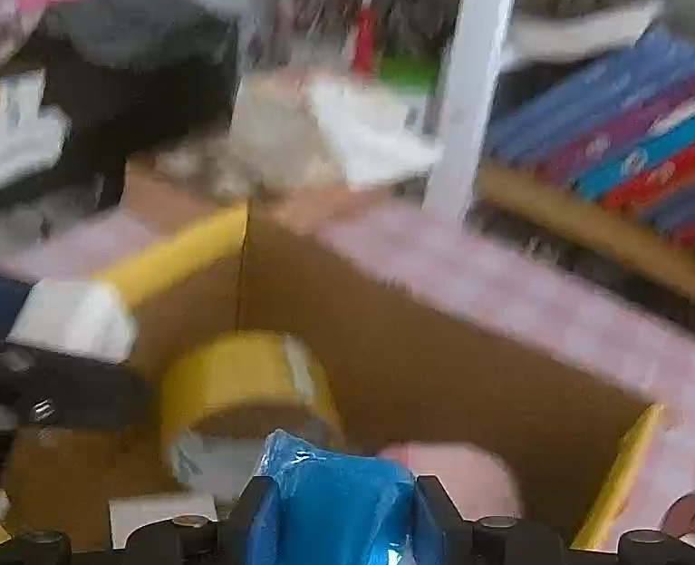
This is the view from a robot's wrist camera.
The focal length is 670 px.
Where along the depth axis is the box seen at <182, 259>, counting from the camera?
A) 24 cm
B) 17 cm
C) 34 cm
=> C
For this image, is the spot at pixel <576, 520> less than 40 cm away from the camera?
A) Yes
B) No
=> A
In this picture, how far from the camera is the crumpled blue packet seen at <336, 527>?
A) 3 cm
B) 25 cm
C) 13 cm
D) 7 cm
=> C
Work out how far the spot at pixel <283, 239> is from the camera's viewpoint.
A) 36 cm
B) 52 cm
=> A
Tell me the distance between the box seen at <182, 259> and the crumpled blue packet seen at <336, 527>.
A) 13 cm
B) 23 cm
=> B
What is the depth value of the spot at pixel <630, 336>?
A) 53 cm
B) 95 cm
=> A
